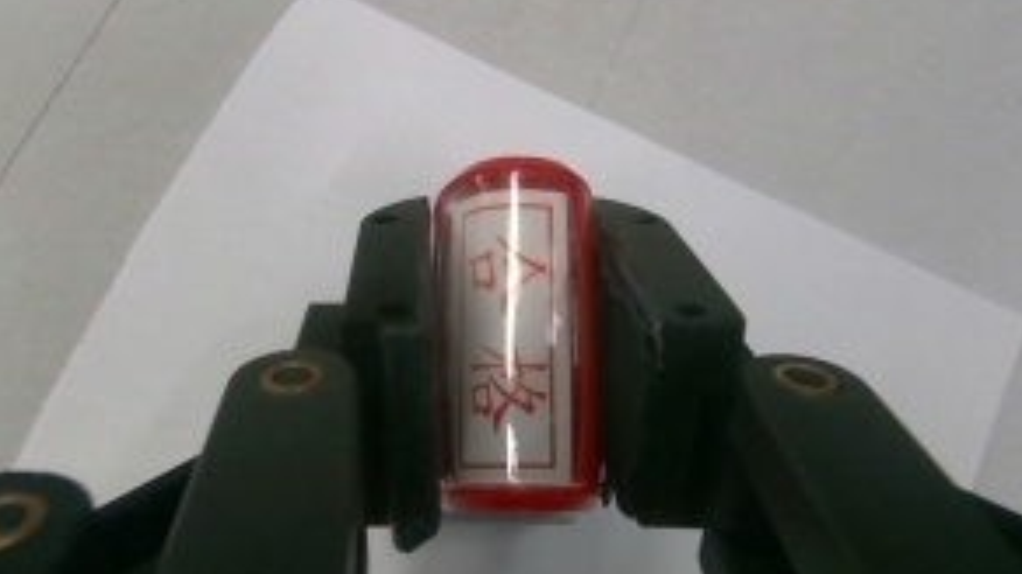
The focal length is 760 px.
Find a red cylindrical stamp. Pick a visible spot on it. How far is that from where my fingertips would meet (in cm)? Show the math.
Where the fingertips would meet: pixel (488, 306), depth ≈ 10.8 cm
Red cylindrical stamp: pixel (512, 225), depth ≈ 10.4 cm
Forward = object depth − fingertip depth = 10.4 − 10.8 = -0.4 cm
Right of the fingertips ≈ 0.3 cm
Down from the fingertips ≈ -1.1 cm
Total distance = √(forward² + right² + down²) = √((-0.4)² + 0.3² + (-1.1)²) = 1.2 cm
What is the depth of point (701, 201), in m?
0.14
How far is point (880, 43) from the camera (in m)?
0.15
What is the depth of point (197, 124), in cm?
14.0
